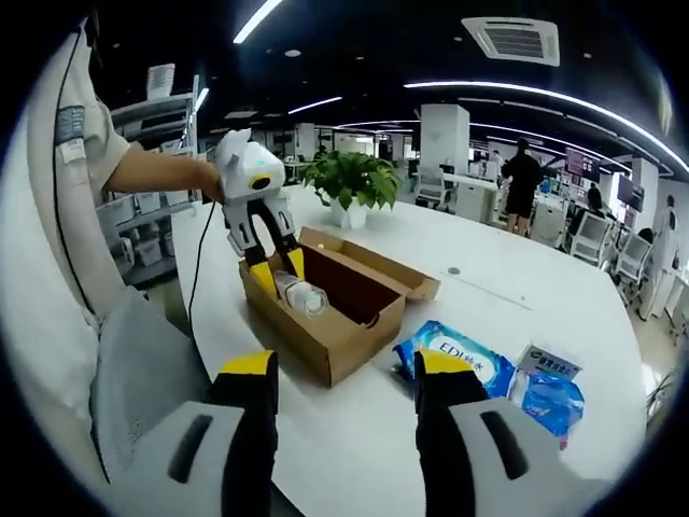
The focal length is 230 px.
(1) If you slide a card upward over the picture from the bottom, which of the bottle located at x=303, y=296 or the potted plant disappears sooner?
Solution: the bottle
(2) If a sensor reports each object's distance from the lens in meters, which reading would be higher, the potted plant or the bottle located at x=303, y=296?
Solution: the potted plant
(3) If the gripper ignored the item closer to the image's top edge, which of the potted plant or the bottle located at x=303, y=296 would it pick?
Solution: the bottle
